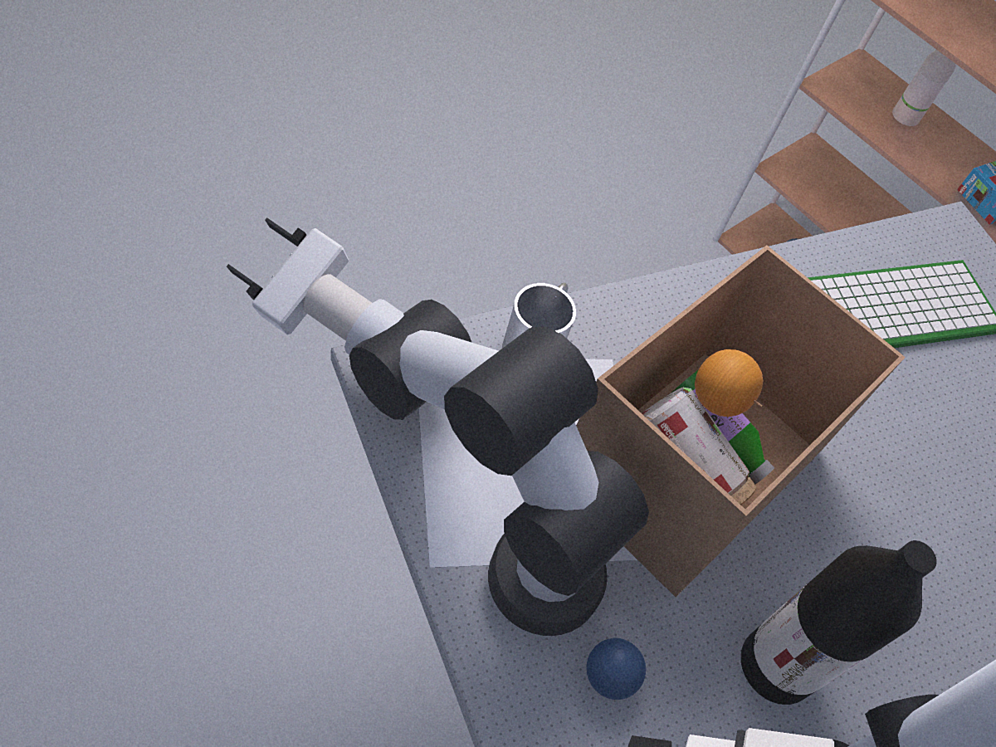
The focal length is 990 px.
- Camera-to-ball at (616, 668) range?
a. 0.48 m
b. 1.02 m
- b
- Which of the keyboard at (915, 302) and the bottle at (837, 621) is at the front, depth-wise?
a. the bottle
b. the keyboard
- a
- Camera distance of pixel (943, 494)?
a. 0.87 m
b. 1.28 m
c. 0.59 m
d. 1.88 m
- b
